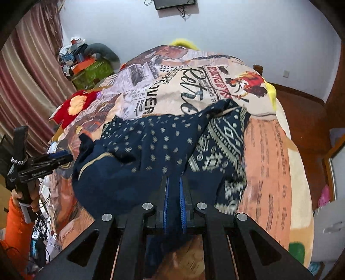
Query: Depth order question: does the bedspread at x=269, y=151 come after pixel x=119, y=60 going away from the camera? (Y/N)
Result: N
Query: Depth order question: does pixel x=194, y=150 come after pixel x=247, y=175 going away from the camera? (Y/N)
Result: Y
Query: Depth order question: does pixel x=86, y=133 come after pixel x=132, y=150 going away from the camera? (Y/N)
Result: Y
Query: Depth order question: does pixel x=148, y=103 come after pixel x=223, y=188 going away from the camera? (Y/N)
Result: Y
